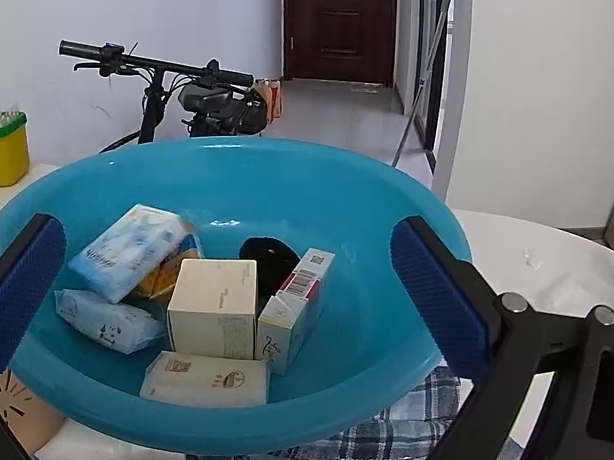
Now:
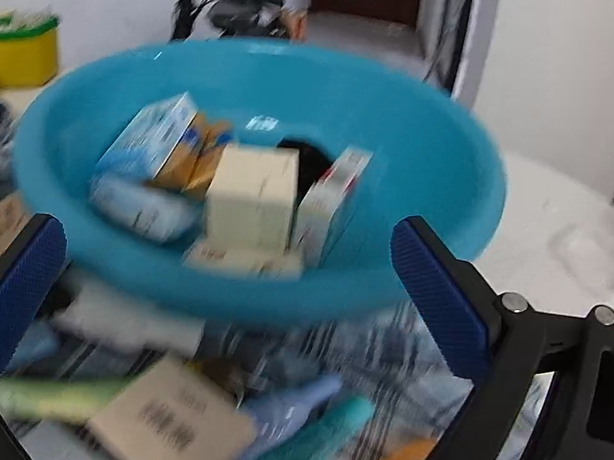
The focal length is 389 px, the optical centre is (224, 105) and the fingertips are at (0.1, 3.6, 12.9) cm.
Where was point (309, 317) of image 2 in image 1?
[276, 444]
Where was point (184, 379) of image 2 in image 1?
out of view
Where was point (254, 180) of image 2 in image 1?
[214, 292]
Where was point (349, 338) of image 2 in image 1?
[320, 440]
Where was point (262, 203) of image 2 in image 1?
[223, 314]
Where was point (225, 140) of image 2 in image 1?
[187, 245]
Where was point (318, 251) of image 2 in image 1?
[283, 358]
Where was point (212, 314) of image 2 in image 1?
[179, 447]
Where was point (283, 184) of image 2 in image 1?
[244, 294]
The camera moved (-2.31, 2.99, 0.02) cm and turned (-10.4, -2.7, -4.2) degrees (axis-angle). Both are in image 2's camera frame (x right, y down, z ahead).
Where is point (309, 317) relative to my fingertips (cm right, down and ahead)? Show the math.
In image 1: (276, 444)
Lens distortion: too large to triangulate
Depth by eye: about 12.2 cm
Right of the camera: about 3.1 cm
Down from the camera: about 7.6 cm
From the fingertips = (right, down, depth) - fingertips = (3.1, 7.6, 12.2) - (0.1, 3.6, 12.9) = (3.0, 4.0, -0.7) cm
Would closing now pinch that exact spot? no
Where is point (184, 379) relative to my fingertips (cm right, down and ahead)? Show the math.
In image 1: out of view, so can't triangulate
Depth by eye: about 13.1 cm
Right of the camera: about -1.6 cm
Down from the camera: about 11.4 cm
From the fingertips = (right, down, depth) - fingertips = (-1.6, 11.4, 13.1) - (0.1, 3.6, 12.9) = (-1.7, 7.8, 0.2) cm
Would closing now pinch that exact spot? no
